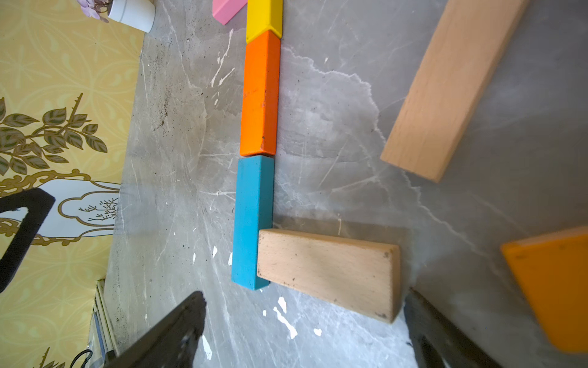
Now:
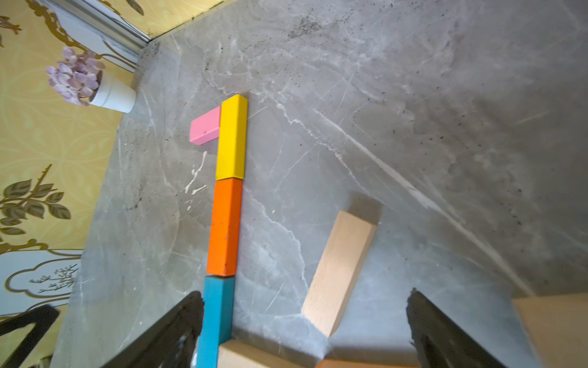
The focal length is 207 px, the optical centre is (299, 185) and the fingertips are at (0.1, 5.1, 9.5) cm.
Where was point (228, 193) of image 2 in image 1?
[264, 52]
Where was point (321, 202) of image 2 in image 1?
[407, 13]
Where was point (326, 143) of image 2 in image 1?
out of view
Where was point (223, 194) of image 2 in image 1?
[257, 55]
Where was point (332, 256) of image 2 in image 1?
[441, 57]
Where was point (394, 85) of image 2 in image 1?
out of view
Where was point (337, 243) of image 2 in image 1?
[453, 34]
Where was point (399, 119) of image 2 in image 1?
out of view
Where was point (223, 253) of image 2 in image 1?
[259, 124]
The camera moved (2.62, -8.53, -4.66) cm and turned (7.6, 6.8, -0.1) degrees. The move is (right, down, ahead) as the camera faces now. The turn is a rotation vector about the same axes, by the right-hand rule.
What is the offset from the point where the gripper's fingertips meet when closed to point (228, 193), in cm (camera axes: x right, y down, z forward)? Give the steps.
Same point in image 1: (264, 52)
Lens distortion: small
Corrected for the turn = (264, 52) rotated by (-7.6, -6.8, 0.1) degrees = (242, 85)
Disparity in y = 85 - 193 = -108 px
Pixels from centre = 85 - 185 = -100 px
Depth = (focal length * move down - pixels from centre * move ahead) / disparity = (207 * (-8.53) - (-100) * (-4.66)) / (-108) = (-1765.71 - 466) / (-108) = -2231.71 / (-108) = 20.7 cm
Right of the camera = (x - centre x) * depth / focal length = (228 - 299) * 20.7 / 207 = -7.1 cm
Down from the camera = (y - centre y) * depth / focal length = (193 - 185) * 20.7 / 207 = 0.8 cm
Offset = (right, down, depth) - fingertips = (-7.1, 0.8, 20.7) - (0.1, 5.1, 9.5) = (-7.2, -4.3, 11.2) cm
If I closed now, would that point be between the fingertips? no
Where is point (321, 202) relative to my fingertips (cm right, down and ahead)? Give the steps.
Same point in image 1: (407, 13)
Lens distortion: small
Corrected for the turn = (407, 13) rotated by (-7.6, -6.8, 0.1) degrees = (370, 62)
Disparity in y = 62 - 202 = -140 px
Pixels from centre = 62 - 185 = -123 px
Depth = (focal length * move down - pixels from centre * move ahead) / disparity = (207 * (-8.53) - (-123) * (-4.66)) / (-140) = (-1765.71 - 573.18) / (-140) = -2338.89 / (-140) = 16.7 cm
Right of the camera = (x - centre x) * depth / focal length = (321 - 299) * 16.7 / 207 = 1.8 cm
Down from the camera = (y - centre y) * depth / focal length = (202 - 185) * 16.7 / 207 = 1.4 cm
Offset = (right, down, depth) - fingertips = (1.8, 1.4, 16.7) - (0.1, 5.1, 9.5) = (1.7, -3.7, 7.2) cm
If I closed now, would that point be between the fingertips? no
